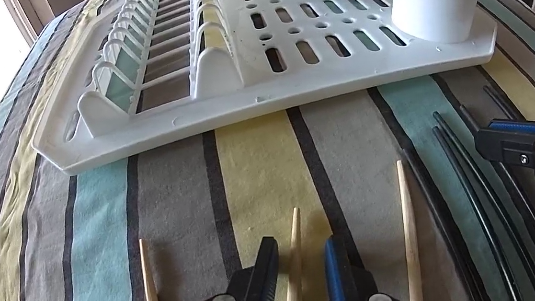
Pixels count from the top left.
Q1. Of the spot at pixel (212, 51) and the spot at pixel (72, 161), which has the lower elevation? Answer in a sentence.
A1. Of the spot at pixel (212, 51) and the spot at pixel (72, 161), the spot at pixel (72, 161) is lower.

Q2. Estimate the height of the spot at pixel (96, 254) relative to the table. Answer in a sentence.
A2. Relative to the table, the height of the spot at pixel (96, 254) is 0.0 inches.

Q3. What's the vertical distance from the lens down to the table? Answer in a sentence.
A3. The camera is 5.0 inches above the table.

